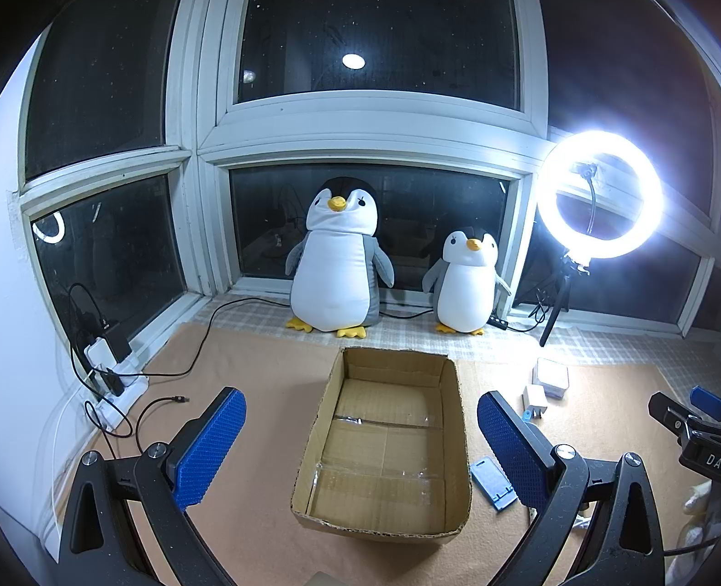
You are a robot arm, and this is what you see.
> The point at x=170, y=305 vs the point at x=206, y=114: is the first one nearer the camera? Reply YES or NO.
NO.
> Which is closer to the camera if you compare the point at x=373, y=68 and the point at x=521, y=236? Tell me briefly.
The point at x=373, y=68 is the nearer one.
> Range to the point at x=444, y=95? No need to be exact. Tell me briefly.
42 centimetres.
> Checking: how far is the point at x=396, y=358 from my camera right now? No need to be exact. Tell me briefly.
Depth: 41 centimetres.
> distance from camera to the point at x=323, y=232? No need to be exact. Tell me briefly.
Around 50 centimetres.
